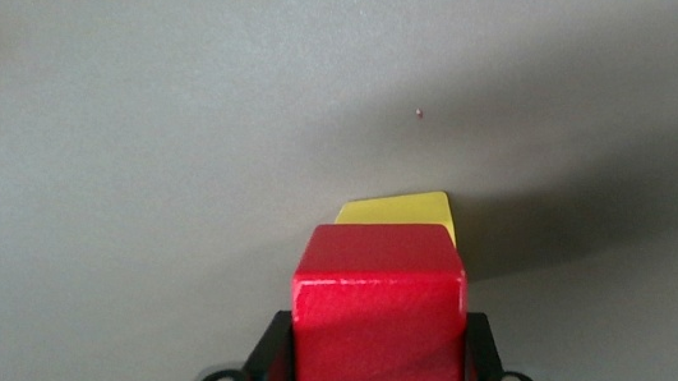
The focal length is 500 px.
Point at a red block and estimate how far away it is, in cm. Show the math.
Pixel: (379, 289)
Edge pixels: (294, 328), (465, 324)
Size in pixels = sqrt((465 - 294)^2 + (328 - 324)^2) = 171 px
Actual size: about 5.0 cm
Depth = focal length * actual size / size in pixels = 500 * 5.0 / 171 = 14.6 cm
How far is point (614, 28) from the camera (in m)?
0.227
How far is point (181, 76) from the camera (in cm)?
23.2
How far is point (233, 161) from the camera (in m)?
0.239
